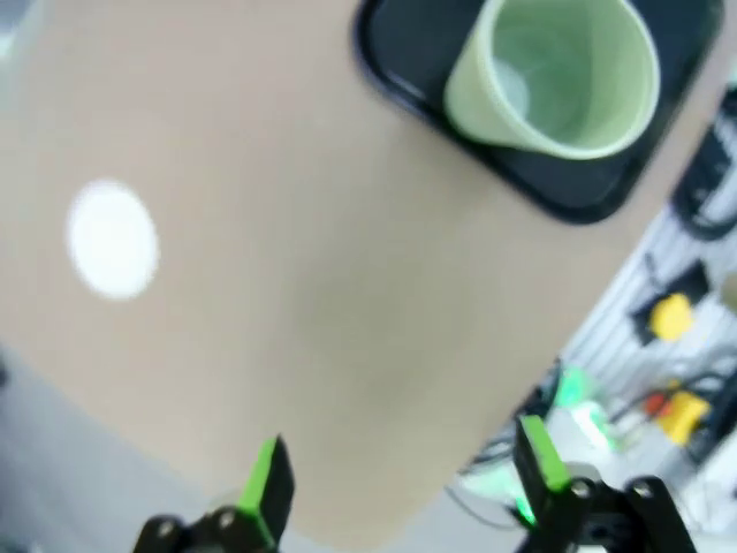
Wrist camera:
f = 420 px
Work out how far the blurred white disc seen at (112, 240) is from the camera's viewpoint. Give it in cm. around 32.8 cm
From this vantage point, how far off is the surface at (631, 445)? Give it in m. around 0.488 m
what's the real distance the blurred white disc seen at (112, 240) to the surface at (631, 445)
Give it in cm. around 68.4 cm
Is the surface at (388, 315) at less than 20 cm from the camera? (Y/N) N
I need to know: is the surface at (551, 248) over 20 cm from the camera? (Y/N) Y
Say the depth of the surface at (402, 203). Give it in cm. around 31.8 cm
